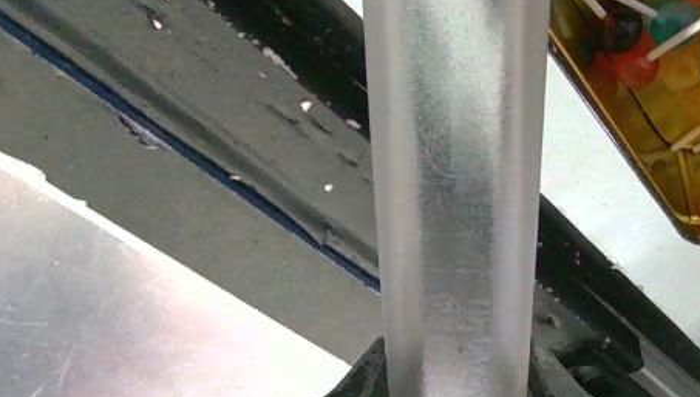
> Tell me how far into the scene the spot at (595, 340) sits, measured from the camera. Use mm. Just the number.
314
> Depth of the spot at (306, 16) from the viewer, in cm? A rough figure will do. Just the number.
24
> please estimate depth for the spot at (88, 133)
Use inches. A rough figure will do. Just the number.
11
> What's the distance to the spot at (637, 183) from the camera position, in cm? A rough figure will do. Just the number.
25
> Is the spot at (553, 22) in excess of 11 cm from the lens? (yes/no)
yes
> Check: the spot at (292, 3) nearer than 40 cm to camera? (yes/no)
yes
